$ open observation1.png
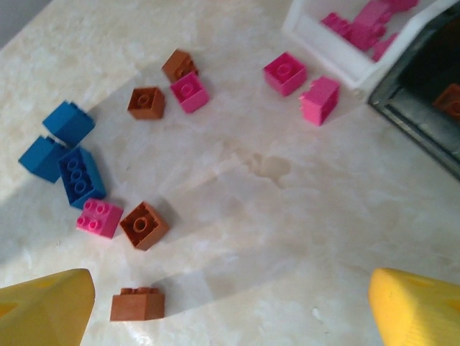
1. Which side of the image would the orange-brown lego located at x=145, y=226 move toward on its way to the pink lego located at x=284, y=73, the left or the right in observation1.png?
Right
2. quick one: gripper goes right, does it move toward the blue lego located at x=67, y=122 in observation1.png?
Nope
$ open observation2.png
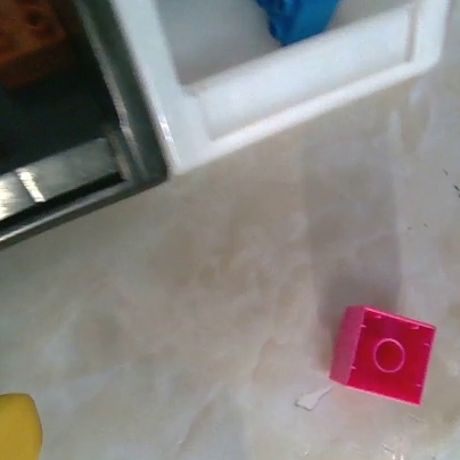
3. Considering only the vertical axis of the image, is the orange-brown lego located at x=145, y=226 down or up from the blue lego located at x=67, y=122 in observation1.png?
Down
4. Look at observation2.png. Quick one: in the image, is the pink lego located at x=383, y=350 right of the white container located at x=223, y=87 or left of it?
Right
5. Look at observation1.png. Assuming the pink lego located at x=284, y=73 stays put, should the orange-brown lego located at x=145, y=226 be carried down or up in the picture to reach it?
Up
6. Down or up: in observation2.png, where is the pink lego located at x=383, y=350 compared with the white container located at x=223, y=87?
Down
